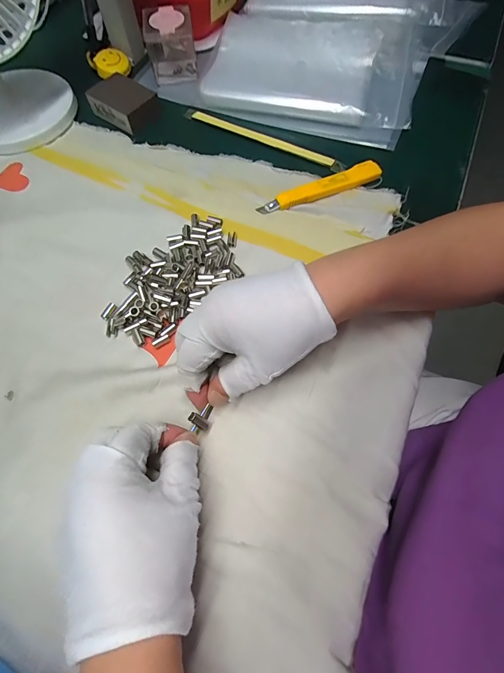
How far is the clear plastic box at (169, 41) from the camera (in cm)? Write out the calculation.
Opposite edges: (164, 6), (174, 83)
Actual size across the line of sight ≈ 9.5 cm
Apparent size = √((174 − 164)² + (83 − 6)²) = 78 px
Focal length ≈ 340 px
Depth = focal length × actual size ÷ apparent size = 340 × 9.5 ÷ 78 = 41.4 cm
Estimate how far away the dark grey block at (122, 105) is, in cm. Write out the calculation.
Opposite edges: (94, 85), (152, 119)
Actual size across the line of sight ≈ 7.8 cm
Apparent size = √((152 − 94)² + (119 − 85)²) = 67 px
Depth = focal length × actual size ÷ apparent size = 340 × 7.8 ÷ 67 = 39.6 cm
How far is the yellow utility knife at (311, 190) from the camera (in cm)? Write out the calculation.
Opposite edges: (258, 212), (380, 167)
Actual size across the line of sight ≈ 13.0 cm
Apparent size = √((380 − 258)² + (212 − 167)²) = 130 px
Depth = focal length × actual size ÷ apparent size = 340 × 13.0 ÷ 130 = 34.0 cm
